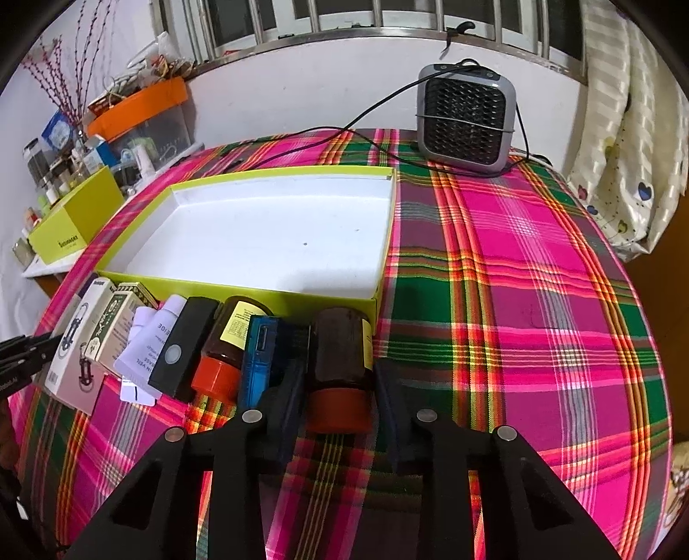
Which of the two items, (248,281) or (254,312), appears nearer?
(254,312)

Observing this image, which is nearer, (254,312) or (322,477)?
(322,477)

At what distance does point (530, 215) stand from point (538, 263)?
7.9 cm

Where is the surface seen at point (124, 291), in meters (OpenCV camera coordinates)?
(-0.171, -0.004, 0.156)

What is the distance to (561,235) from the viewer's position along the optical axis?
0.194 m

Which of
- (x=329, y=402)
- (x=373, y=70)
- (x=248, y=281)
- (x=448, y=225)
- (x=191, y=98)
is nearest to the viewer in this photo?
(x=329, y=402)

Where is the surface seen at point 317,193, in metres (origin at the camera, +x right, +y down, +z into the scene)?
(-0.025, -0.102, 0.251)

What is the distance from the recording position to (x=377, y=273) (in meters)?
0.179

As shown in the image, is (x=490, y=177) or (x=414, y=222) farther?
(x=490, y=177)

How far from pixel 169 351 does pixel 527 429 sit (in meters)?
0.207

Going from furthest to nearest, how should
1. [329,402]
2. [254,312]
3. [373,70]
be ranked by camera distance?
[373,70] > [254,312] > [329,402]

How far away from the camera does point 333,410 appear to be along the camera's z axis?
0.333ft

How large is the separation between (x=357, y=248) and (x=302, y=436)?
0.134 meters

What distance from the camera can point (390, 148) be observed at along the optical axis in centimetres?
33.5

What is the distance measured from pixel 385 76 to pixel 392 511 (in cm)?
69.7

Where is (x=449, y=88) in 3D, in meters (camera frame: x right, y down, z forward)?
(0.118, -0.229, 0.210)

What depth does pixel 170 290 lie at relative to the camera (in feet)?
0.534

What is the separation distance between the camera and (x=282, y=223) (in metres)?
0.227

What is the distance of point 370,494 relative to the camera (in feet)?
0.320

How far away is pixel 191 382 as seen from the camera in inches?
4.98

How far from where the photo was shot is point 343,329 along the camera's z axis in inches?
4.67

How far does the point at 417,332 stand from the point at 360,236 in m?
0.092

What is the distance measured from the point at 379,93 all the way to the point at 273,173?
17.43 inches
